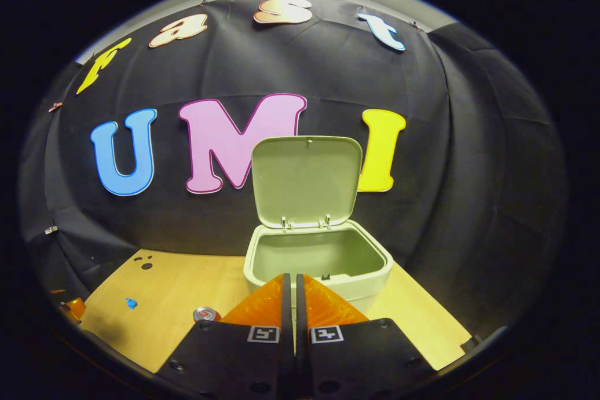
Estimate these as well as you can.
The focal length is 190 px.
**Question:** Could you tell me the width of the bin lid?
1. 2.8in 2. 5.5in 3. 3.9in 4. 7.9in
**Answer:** 4

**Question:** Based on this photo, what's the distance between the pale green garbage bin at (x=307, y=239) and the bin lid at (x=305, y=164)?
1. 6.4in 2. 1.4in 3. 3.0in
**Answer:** 1

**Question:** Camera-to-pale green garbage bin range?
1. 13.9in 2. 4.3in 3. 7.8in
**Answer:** 1

